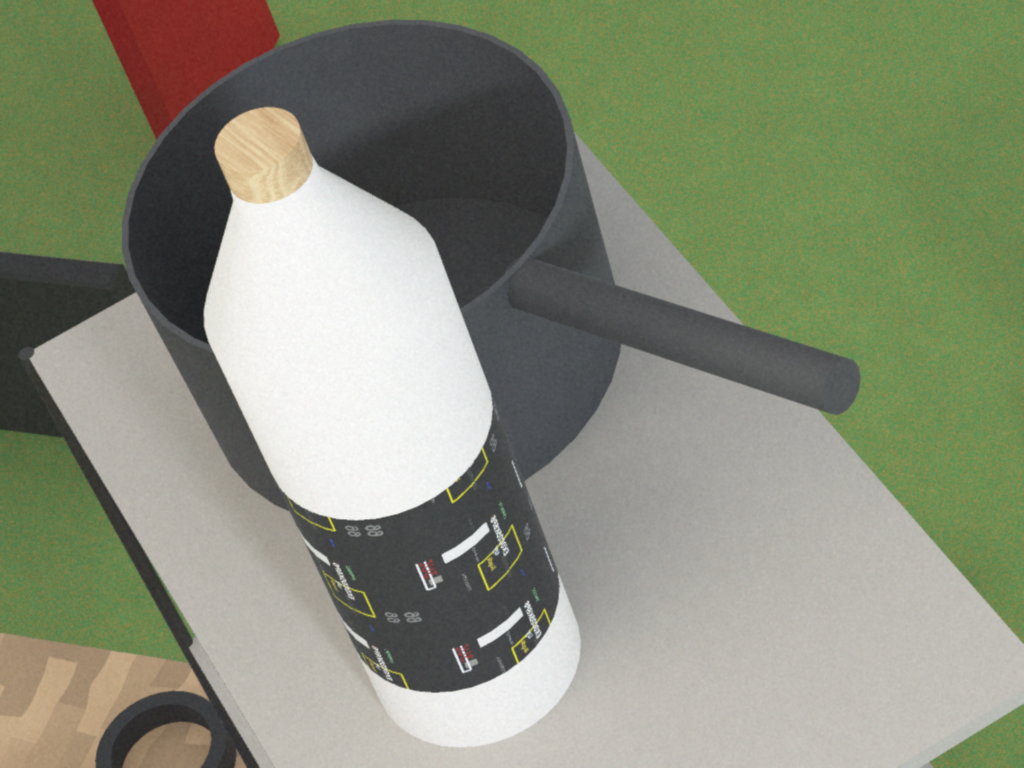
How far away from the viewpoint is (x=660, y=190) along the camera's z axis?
3504 millimetres

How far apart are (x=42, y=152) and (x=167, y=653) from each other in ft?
2.808

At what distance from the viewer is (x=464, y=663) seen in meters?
1.157

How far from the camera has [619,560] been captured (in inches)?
48.93

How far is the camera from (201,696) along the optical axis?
7.082 feet

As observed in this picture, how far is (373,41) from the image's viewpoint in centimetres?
132.7

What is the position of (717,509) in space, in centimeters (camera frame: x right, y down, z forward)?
(8.7, 5.3, 124.8)

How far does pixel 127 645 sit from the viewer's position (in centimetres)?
325.0

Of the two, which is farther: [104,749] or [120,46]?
[120,46]

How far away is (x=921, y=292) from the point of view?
3308 mm

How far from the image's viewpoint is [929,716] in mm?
1159

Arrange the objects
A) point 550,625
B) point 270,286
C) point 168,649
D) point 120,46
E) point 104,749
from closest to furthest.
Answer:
point 270,286
point 550,625
point 104,749
point 168,649
point 120,46

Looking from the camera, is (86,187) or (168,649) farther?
(86,187)

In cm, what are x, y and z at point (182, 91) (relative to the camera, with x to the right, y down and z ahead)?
(-40.3, -35.7, 361.1)

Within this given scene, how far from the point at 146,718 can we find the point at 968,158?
1568mm

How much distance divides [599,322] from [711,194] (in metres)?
2.327

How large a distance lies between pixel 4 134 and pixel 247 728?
7.931 ft

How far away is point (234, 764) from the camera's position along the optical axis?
2.141 meters

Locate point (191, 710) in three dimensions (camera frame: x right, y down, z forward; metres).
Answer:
(-0.234, 0.238, 2.158)

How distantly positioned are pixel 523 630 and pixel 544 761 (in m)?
0.060

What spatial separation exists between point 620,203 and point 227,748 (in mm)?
867

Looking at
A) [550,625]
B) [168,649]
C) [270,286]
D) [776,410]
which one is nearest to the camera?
[270,286]
